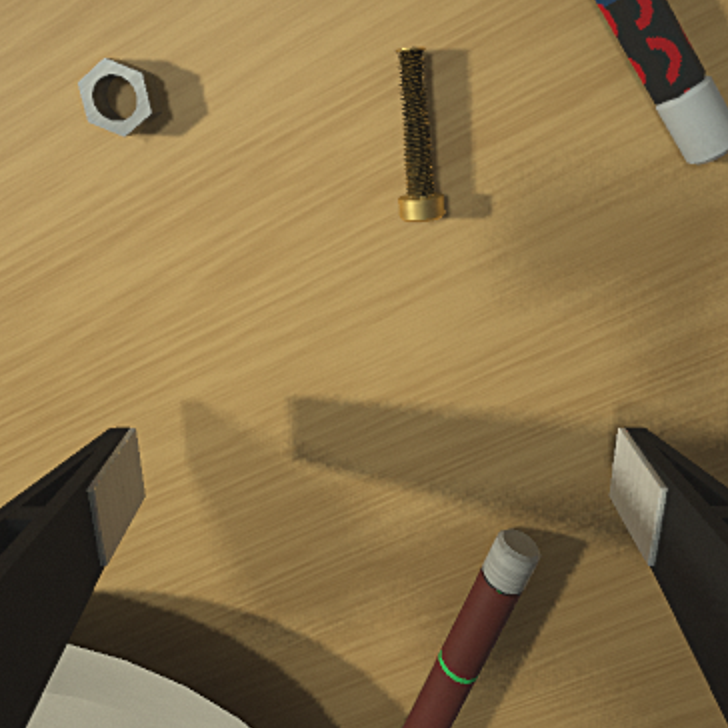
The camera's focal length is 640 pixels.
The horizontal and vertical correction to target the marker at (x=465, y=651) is 2.2 cm to the right and 6.2 cm down.
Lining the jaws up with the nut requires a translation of 5.5 cm to the left and 6.9 cm up.
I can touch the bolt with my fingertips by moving 0.8 cm to the right, 6.2 cm up and 1.5 cm forward.
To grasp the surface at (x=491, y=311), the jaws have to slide right.
